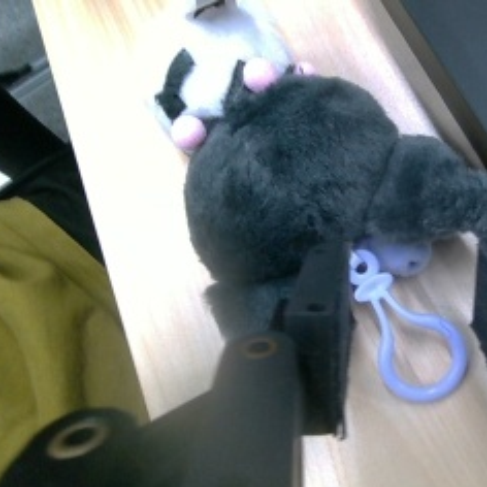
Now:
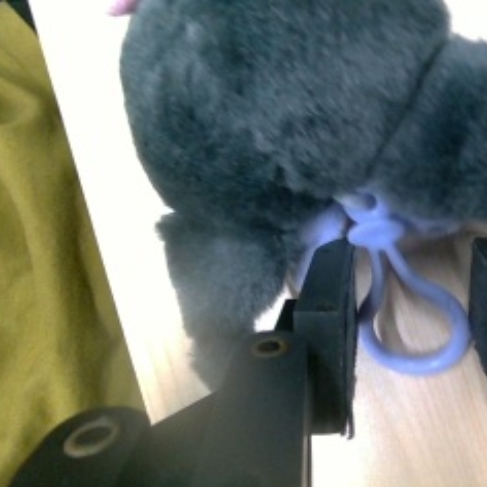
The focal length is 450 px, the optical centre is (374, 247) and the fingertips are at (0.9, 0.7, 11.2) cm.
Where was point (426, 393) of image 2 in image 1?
[433, 417]
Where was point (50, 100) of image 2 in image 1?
[59, 265]
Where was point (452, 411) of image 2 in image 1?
[458, 429]
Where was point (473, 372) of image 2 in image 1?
[474, 394]
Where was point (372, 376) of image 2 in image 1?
[384, 406]
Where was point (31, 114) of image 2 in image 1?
[46, 274]
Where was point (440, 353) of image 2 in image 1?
[443, 380]
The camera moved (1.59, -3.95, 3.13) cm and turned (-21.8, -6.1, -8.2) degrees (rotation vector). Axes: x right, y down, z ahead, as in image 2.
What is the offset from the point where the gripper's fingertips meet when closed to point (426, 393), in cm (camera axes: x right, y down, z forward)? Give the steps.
In image 1: (433, 417)
Lens distortion: small
Corrected for the turn = (433, 417) rotated by (21.8, 6.1, 8.2) degrees = (465, 250)
Shift in y = 250 - 393 = -143 px
Pixels from centre = 250 - 247 = 3 px
Depth = (focal length · move down - pixels from centre · move ahead) / shift = (450 · (-3.95) - 3 · 3.13) / (-143) = (-1777.5 - 9.39) / (-143) = -1786.89 / (-143) = 12.5 cm
Right of the camera = (x - centre x) · depth / focal length = (426 - 374) · 12.5 / 450 = 1.4 cm
Down from the camera = (y - centre y) · depth / focal length = (393 - 247) · 12.5 / 450 = 4.1 cm
From the fingertips = (right, down, depth) - fingertips = (1.4, 4.1, 12.5) - (0.9, 0.7, 11.2) = (0.5, 3.4, 1.3) cm
Between the fingers? no
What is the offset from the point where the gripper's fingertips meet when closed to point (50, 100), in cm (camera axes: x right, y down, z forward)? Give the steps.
In image 1: (59, 265)
Lens distortion: small
Corrected for the turn = (59, 265) rotated by (21.8, 6.1, 8.2) degrees = (118, 49)
Shift in x = 118 - 50 = 68 px
Pixels from centre = 118 - 374 = -256 px
Depth = (focal length · move right - pixels from centre · move ahead) / shift = (450 · 1.59 - (-256) · 3.13) / 68 = (715.5 - (-801.28)) / 68 = 1516.78 / 68 = 22.3 cm
Right of the camera ≈ -16.2 cm
Down from the camera ≈ -7.4 cm
From the fingertips = (right, down, depth) - fingertips = (-16.2, -7.4, 22.3) - (0.9, 0.7, 11.2) = (-17.1, -8.1, 11.1) cm
Between the fingers? no
